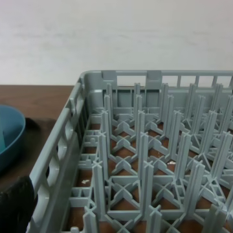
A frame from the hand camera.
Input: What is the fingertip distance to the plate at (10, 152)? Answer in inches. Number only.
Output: 10.8
